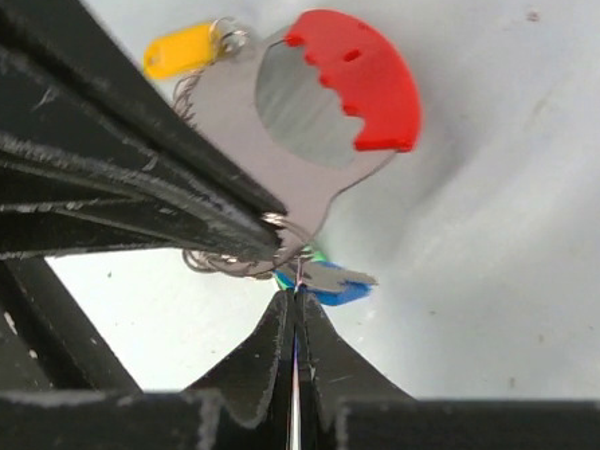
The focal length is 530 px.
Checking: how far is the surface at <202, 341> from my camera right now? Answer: About 25.6 cm
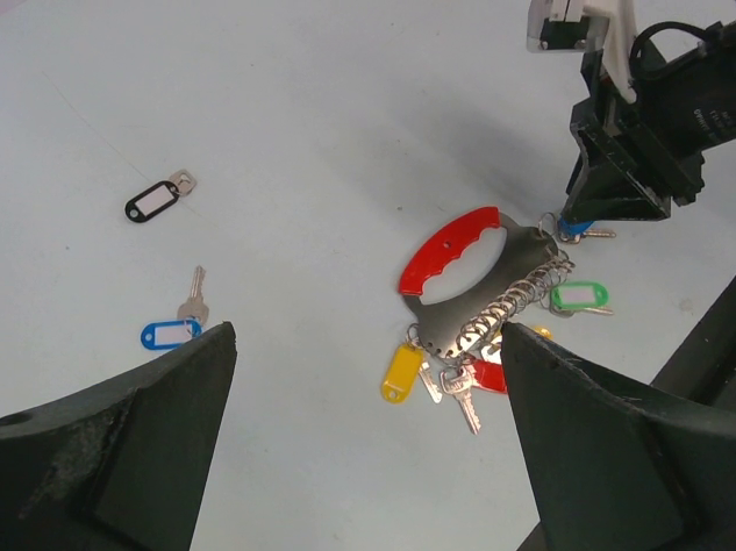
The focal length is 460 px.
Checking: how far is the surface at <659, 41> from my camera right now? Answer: About 47.8 cm
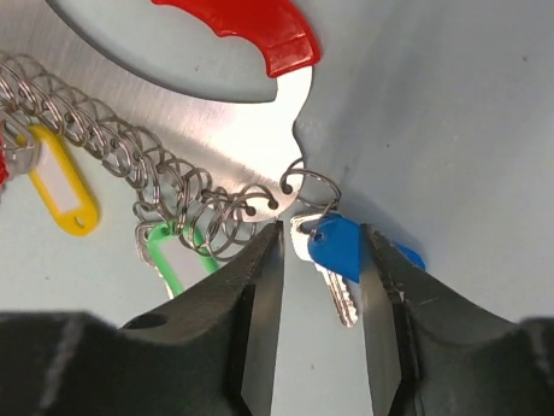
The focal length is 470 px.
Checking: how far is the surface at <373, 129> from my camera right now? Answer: About 17.0 cm
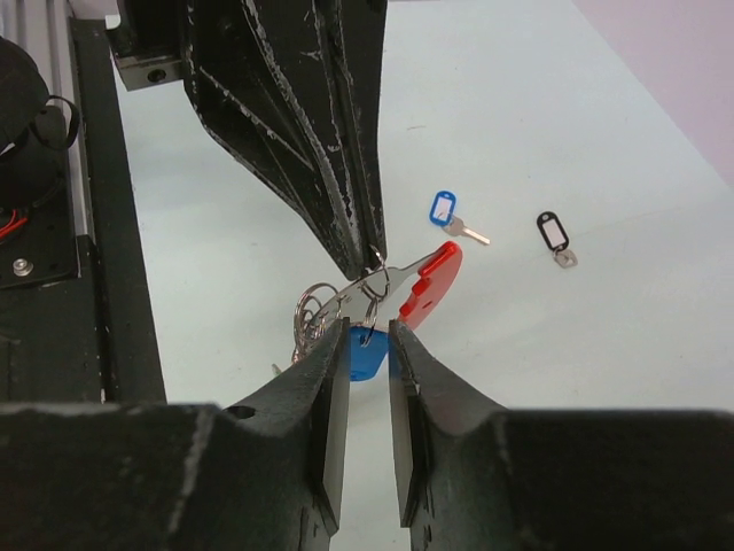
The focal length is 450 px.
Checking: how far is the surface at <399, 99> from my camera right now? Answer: About 54.9 cm
